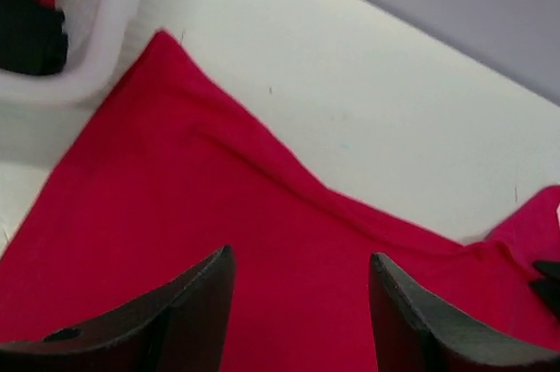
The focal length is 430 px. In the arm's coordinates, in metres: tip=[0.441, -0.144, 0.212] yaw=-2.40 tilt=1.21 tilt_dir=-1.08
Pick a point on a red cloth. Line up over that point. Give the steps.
Red cloth: pixel (172, 174)
Spot straight below the gripper: (163, 288)
Error right in the picture ≈ -0.002 m
Error up in the picture ≈ 0.086 m
Picture right, in the arm's axes = (cos(yaw), sin(yaw)) = (cos(-2.40), sin(-2.40)) = (-0.737, -0.675)
Picture up, in the arm's axes = (-sin(yaw), cos(yaw)) = (0.675, -0.737)
Move = error right × picture right + error up × picture up = -0.002 × (-0.737, -0.675) + 0.086 × (0.675, -0.737) = (0.060, -0.062) m
New position = tip + move = (0.441, -0.144) + (0.060, -0.062) = (0.501, -0.206) m
Length of the move = √(0.060² + (-0.062)²) = 0.086 m
Lined up already (within 0.02 m)? 0.086 ≥ 0.02, so no
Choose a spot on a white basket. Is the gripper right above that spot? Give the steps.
White basket: pixel (99, 0)
Spot straight below the gripper: (163, 288)
Error right in the picture ≈ -0.072 m
Error up in the picture ≈ 0.143 m
Picture right, in the arm's axes = (cos(yaw), sin(yaw)) = (cos(-2.40), sin(-2.40)) = (-0.737, -0.675)
Picture up, in the arm's axes = (-sin(yaw), cos(yaw)) = (0.675, -0.737)
Move = error right × picture right + error up × picture up = -0.072 × (-0.737, -0.675) + 0.143 × (0.675, -0.737) = (0.150, -0.057) m
New position = tip + move = (0.441, -0.144) + (0.150, -0.057) = (0.591, -0.201) m
Length of the move = √(0.150² + (-0.057)²) = 0.160 m
Lined up (within 0.02 m)? 0.160 ≥ 0.02, so no
